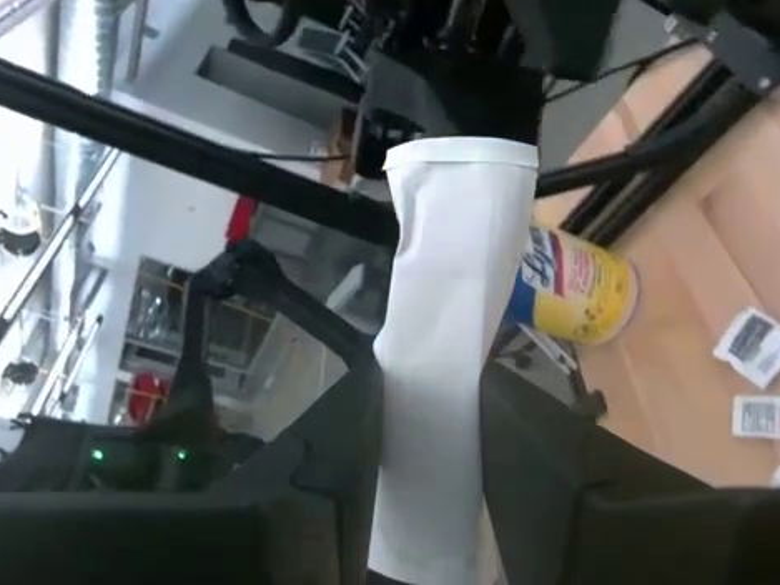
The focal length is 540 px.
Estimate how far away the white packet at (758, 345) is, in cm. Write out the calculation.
True size ≈ 4.9 cm
Edge pixels: (739, 373), (776, 320)
Size in pixels = √((776 − 739)² + (373 − 320)²) = 65 px
Distance from the camera = focal length × true size / size in pixels = 540 × 4.9 / 65 = 40.7 cm
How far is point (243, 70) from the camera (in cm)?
513.0
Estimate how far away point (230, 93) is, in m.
5.369
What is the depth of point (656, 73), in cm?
62.5
